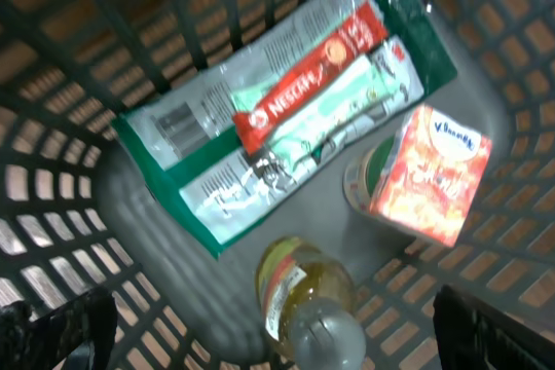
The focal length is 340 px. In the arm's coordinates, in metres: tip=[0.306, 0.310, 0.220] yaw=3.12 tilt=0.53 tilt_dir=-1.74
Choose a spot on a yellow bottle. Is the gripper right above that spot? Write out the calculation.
Yellow bottle: pixel (304, 287)
Going straight down, the gripper lands at: (256, 240)
Error right in the image ≈ 0.021 m
Error up in the image ≈ -0.012 m
Image right, in the arm's axes = (cos(yaw), sin(yaw)) = (cos(3.12), sin(3.12)) = (-1.000, 0.022)
Image up, in the arm's axes = (-sin(yaw), cos(yaw)) = (-0.022, -1.000)
Move = error right × image right + error up × image up = 0.021 × (-1.000, 0.022) + (-0.012) × (-0.022, -1.000) = (-0.021, 0.012) m
Goal = tip + move = (0.306, 0.310) + (-0.021, 0.012) = (0.285, 0.322) m
Length of the move = √((-0.021)² + 0.012²) = 0.024 m
Lined up (within 0.02 m)? 0.024 ≥ 0.02, so no
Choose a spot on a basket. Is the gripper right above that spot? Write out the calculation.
Basket: pixel (58, 62)
Going straight down, the gripper lands at: (256, 240)
Error right in the image ≈ -0.110 m
Error up in the image ≈ 0.105 m
Image right, in the arm's axes = (cos(yaw), sin(yaw)) = (cos(3.12), sin(3.12)) = (-1.000, 0.022)
Image up, in the arm's axes = (-sin(yaw), cos(yaw)) = (-0.022, -1.000)
Move = error right × image right + error up × image up = -0.110 × (-1.000, 0.022) + 0.105 × (-0.022, -1.000) = (0.108, -0.107) m
Goal = tip + move = (0.306, 0.310) + (0.108, -0.107) = (0.414, 0.203) m
Length of the move = √(0.108² + (-0.107)²) = 0.152 m
Lined up (within 0.02 m)? 0.152 ≥ 0.02, so no
